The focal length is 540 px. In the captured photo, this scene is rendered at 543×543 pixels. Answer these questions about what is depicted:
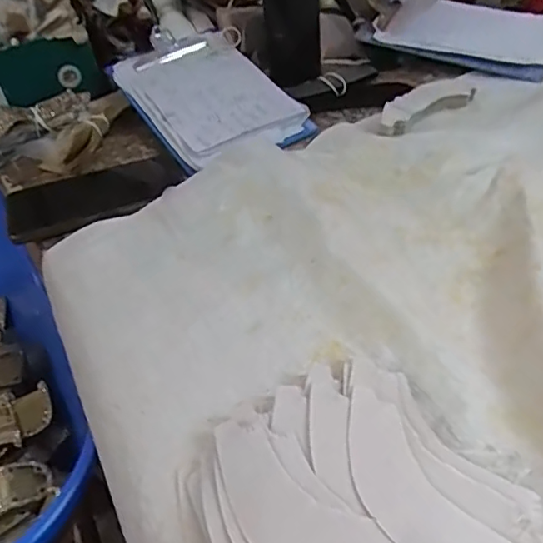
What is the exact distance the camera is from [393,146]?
20.41 inches

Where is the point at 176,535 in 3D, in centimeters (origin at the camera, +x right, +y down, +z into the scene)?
(-5.1, 14.3, 28.9)

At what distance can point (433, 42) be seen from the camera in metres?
0.677

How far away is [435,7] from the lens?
2.245 ft

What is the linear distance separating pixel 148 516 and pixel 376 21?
627 millimetres

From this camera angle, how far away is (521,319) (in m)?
0.343

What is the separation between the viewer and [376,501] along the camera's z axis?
10.21 inches

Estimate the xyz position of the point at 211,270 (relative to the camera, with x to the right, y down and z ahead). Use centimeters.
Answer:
(-4.8, -0.1, 42.7)

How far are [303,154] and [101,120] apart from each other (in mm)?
242

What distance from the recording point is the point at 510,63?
2.098 feet

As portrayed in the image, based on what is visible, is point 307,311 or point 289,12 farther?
point 289,12

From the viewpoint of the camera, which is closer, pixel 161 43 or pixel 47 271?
pixel 47 271

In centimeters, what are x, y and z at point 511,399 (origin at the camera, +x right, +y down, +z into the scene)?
(14.4, 7.6, 32.0)

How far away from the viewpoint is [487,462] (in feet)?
0.916

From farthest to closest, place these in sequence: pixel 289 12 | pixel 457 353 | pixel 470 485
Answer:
pixel 289 12
pixel 457 353
pixel 470 485

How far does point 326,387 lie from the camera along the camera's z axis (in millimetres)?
316

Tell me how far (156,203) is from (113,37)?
0.285 m

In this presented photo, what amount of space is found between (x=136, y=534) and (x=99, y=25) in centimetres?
57.7

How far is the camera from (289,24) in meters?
0.637

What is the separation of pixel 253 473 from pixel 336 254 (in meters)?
0.188

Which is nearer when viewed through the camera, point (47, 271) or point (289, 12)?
point (47, 271)

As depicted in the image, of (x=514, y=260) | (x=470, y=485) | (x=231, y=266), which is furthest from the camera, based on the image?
(x=231, y=266)

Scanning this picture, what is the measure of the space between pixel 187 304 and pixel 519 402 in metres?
0.231
